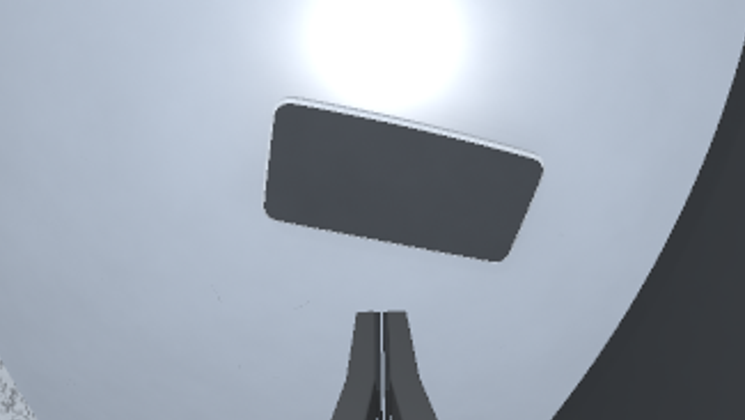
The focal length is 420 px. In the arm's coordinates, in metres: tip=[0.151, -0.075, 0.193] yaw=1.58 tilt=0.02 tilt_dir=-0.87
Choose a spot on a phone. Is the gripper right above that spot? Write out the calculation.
Phone: pixel (397, 180)
Going straight down, the gripper lands at: (381, 199)
Gap right in the image ≈ 0.008 m
Gap up in the image ≈ 0.011 m
Image right, in the arm's axes = (cos(yaw), sin(yaw)) = (cos(1.58), sin(1.58)) = (-0.009, 1.000)
Image up, in the arm's axes = (-sin(yaw), cos(yaw)) = (-1.000, -0.009)
Move = gap right * image right + gap up * image up = 0.008 * (-0.009, 1.000) + 0.011 * (-1.000, -0.009) = (-0.011, 0.008) m
Goal = tip + move = (0.151, -0.075) + (-0.011, 0.008) = (0.140, -0.067) m
Length of the move = sqrt((-0.011)^2 + 0.008^2) = 0.014 m
Lined up (within 0.02 m)? 0.014 < 0.02, so yes
